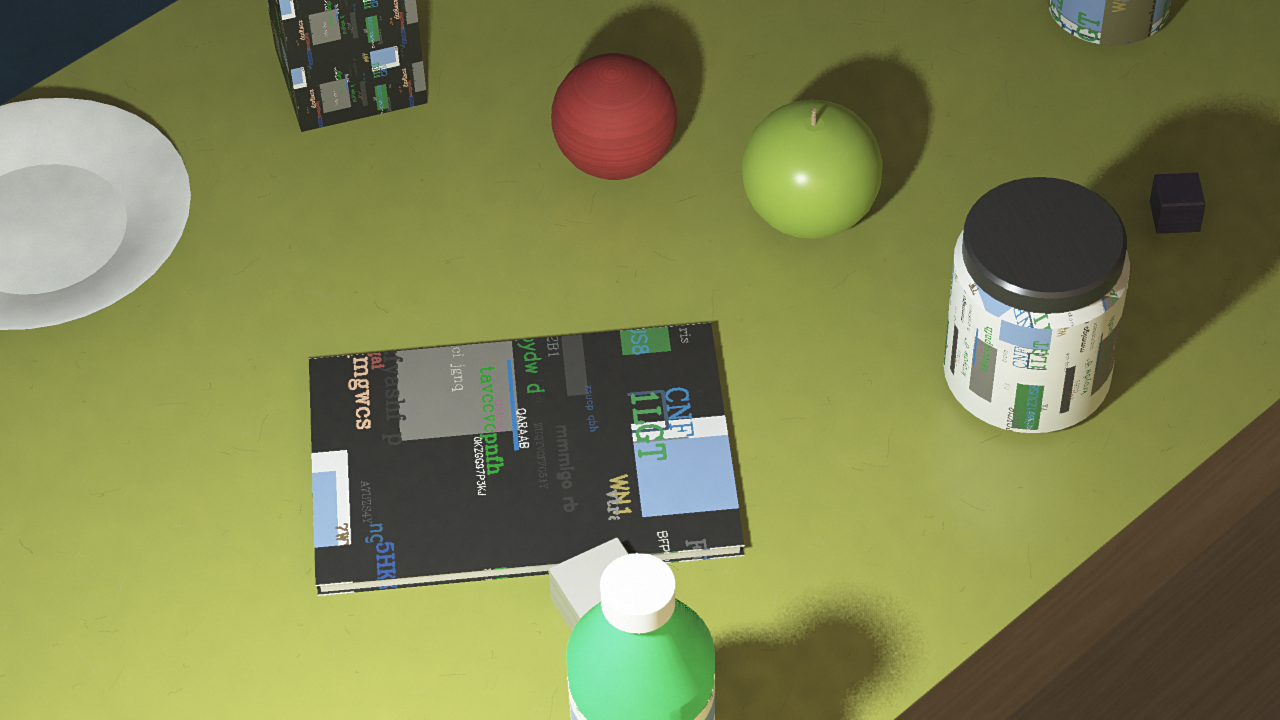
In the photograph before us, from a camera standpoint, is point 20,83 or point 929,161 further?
point 20,83

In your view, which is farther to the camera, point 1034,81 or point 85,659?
point 1034,81

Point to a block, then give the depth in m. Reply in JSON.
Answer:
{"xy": [1177, 203], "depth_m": 1.441}

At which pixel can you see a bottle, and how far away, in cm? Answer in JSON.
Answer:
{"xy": [640, 650], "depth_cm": 113.2}

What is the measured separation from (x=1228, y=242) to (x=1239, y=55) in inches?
5.49

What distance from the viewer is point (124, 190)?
1487mm

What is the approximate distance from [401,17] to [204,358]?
0.21m

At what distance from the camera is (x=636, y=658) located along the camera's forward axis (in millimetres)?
1134

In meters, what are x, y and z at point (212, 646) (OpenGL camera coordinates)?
(-0.200, -0.134, -1.309)

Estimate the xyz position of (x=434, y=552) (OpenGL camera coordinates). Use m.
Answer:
(-0.098, -0.092, -1.329)

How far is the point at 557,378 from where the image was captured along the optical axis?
1.40 metres

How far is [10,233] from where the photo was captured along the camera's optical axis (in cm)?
147.2

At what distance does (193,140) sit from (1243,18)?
1.920 ft

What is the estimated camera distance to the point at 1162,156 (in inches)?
58.79

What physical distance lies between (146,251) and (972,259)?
0.43 m

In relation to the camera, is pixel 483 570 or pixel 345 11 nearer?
pixel 483 570

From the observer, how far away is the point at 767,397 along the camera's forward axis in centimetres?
139.6

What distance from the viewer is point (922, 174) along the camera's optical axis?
148.9cm

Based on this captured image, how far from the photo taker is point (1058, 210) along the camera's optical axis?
4.358ft
